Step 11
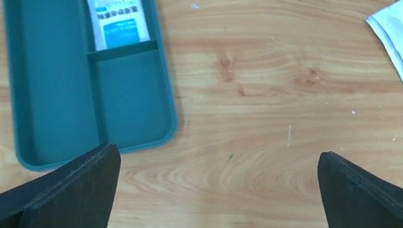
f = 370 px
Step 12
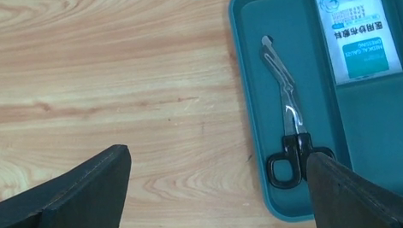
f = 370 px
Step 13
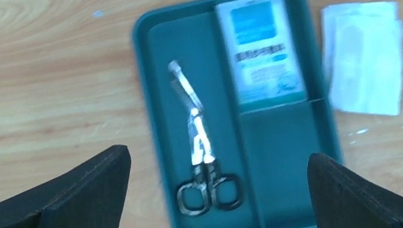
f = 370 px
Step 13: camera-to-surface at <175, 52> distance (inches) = 13.8
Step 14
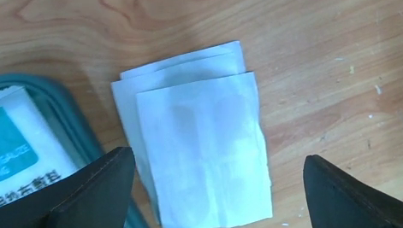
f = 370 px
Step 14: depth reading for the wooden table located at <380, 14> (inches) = 7.7
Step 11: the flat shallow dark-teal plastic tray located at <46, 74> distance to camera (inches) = 15.8
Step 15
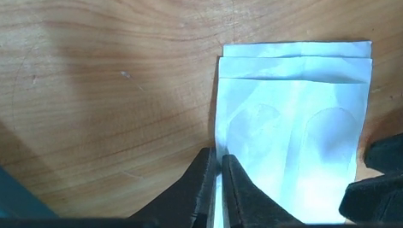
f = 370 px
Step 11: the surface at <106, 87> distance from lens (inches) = 15.5
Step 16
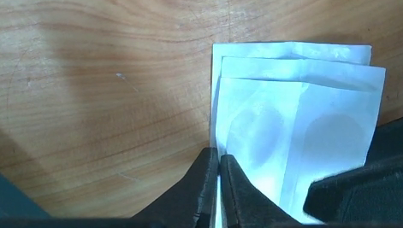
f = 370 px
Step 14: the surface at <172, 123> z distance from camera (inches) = 7.6
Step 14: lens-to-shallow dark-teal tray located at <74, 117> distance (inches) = 6.8
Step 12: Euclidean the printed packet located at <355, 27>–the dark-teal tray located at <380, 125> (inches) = 3.6
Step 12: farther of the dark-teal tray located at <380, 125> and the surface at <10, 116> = surface at <10, 116>
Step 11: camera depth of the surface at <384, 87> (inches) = 14.7
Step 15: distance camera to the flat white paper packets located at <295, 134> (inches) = 6.0
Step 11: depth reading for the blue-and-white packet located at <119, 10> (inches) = 16.0
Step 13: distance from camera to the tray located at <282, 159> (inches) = 13.3
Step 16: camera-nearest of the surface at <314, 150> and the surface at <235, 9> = surface at <235, 9>
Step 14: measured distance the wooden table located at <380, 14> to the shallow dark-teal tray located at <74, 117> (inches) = 6.6
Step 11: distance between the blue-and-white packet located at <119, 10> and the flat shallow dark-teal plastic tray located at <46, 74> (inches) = 4.1
